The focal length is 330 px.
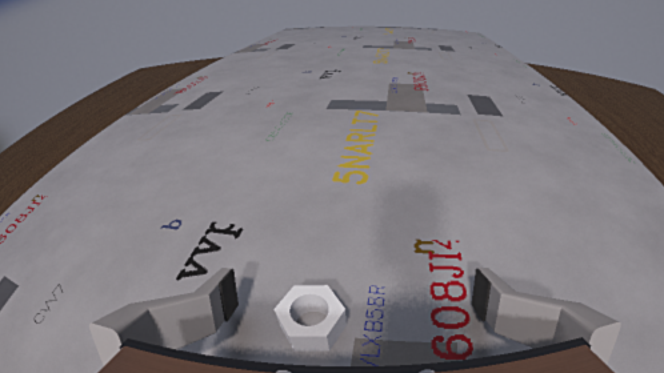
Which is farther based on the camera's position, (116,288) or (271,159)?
(271,159)

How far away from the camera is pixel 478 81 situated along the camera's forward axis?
422 mm

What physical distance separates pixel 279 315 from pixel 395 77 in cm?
38.8

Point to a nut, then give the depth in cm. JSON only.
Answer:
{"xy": [307, 304], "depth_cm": 14.0}

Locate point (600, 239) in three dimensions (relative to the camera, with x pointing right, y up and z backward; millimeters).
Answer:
(168, -35, -156)

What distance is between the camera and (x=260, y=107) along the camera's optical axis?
36.7cm

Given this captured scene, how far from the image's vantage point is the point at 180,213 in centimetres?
20.9

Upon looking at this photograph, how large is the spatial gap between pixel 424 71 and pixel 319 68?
0.166m

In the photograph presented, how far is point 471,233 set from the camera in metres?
0.176

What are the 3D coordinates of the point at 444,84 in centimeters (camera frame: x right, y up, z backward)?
(15.0, 13.8, -40.9)

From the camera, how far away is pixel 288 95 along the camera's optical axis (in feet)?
1.298

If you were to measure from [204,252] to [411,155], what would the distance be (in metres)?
0.169

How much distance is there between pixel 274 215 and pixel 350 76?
30.9cm

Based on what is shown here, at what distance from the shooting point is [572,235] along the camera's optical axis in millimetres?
164

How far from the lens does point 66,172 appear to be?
0.276 meters

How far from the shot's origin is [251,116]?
0.345 meters

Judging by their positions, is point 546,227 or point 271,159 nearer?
point 546,227
